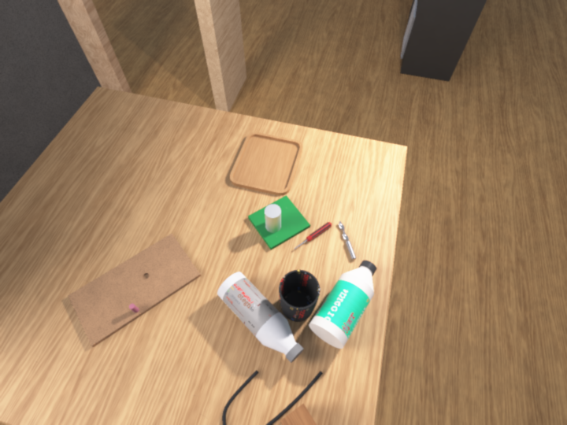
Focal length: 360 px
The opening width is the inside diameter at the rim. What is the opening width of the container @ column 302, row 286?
about 62 mm
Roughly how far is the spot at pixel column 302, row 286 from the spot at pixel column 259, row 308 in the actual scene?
about 94 mm
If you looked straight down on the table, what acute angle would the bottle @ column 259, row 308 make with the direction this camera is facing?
about 44 degrees
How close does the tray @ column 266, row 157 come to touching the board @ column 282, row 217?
about 8 mm
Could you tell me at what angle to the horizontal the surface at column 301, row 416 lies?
about 0 degrees
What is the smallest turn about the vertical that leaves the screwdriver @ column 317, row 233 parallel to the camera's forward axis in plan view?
about 52 degrees
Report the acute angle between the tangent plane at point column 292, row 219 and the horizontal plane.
about 0 degrees
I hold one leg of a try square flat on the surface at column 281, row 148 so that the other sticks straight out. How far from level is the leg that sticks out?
about 90 degrees
